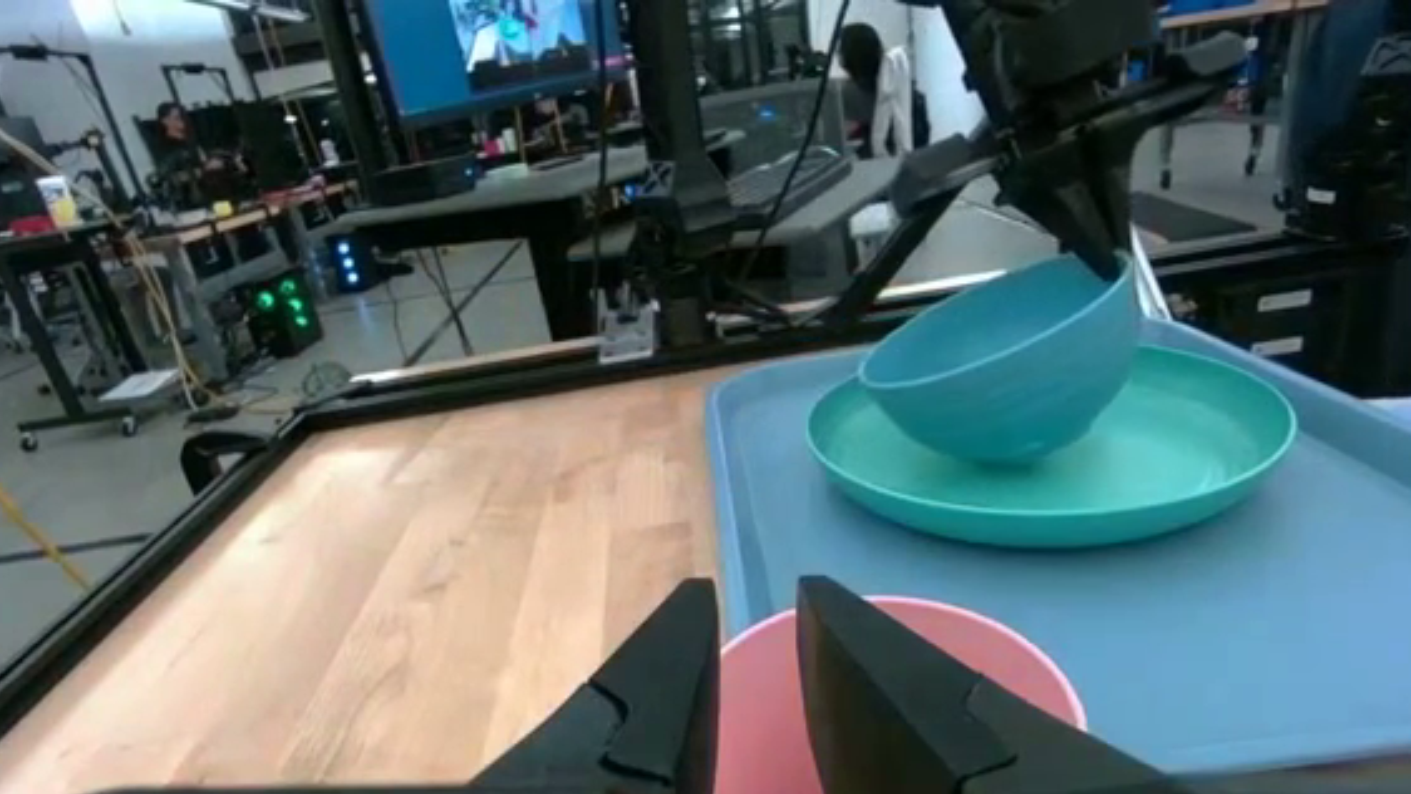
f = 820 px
If you cut the photo in half but wanted to keep the blue bowl at x=997, y=375, which half would you keep, left or right? Right
Would shoving the tray at x=1254, y=636 leftward bring it closer to the middle of the picture? Yes
A person stands in front of the camera, facing it. Which of their hands, left or right, is farther from the tray at x=1254, y=636? Right
Which direction, left or right, would you tug the blue bowl at x=997, y=375 to get it farther from the middle of the image? Right
